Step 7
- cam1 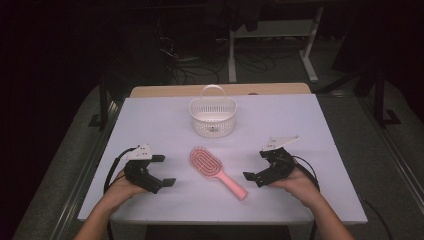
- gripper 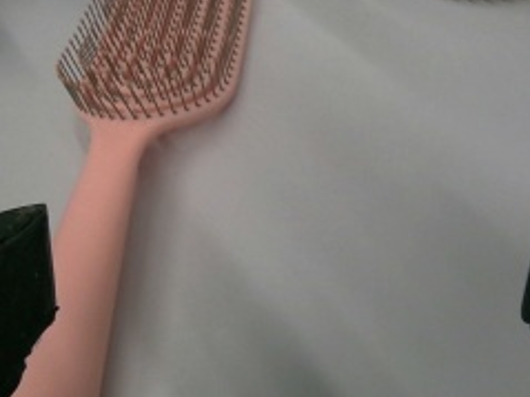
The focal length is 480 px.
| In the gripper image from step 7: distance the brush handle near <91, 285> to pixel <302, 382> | 7 cm |
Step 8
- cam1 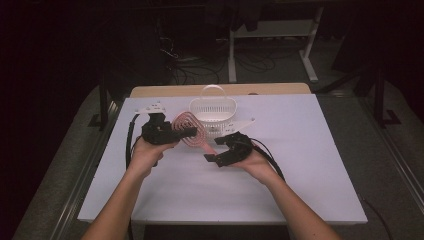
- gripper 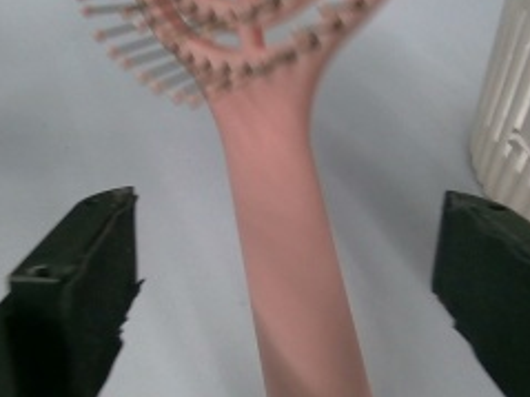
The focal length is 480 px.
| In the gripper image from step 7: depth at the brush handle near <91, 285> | 14 cm |
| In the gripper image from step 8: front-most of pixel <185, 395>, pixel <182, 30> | pixel <182, 30> |
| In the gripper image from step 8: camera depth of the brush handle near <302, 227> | 12 cm |
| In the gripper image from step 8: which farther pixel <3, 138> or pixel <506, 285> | pixel <3, 138> |
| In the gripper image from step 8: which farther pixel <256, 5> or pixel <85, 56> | pixel <85, 56> |
